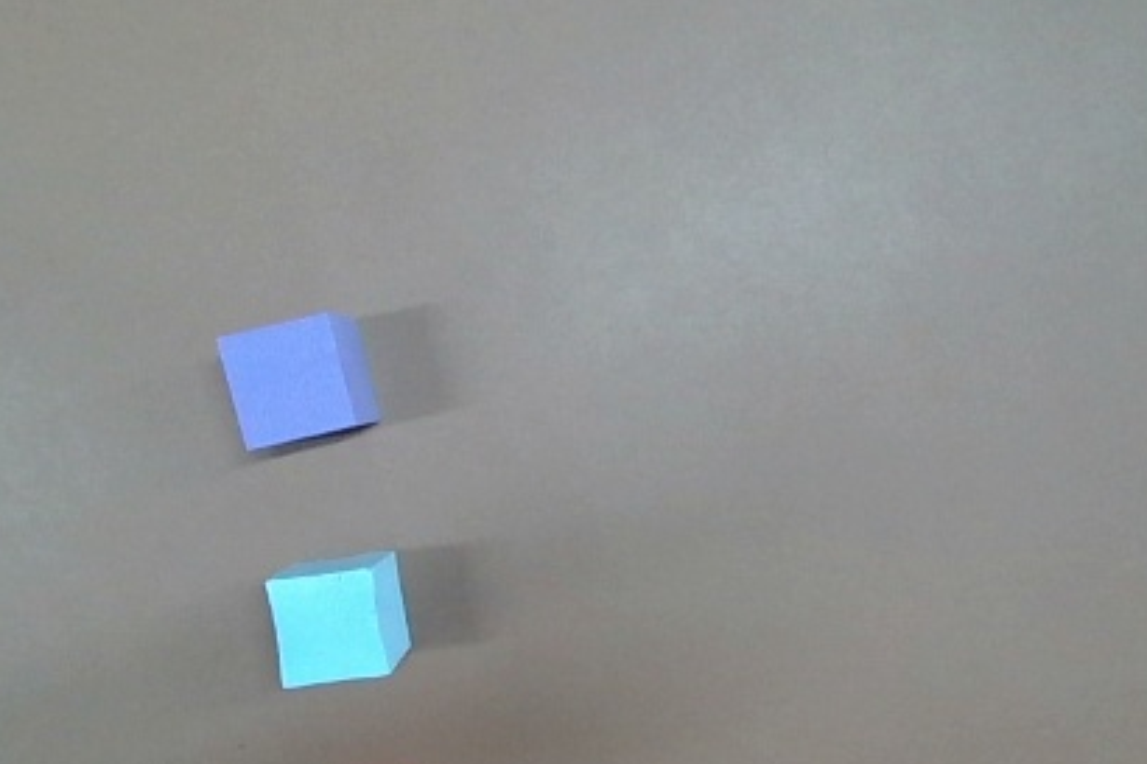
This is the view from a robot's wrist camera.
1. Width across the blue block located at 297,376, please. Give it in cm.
7.4cm
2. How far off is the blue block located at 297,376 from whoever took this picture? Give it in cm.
55.1cm
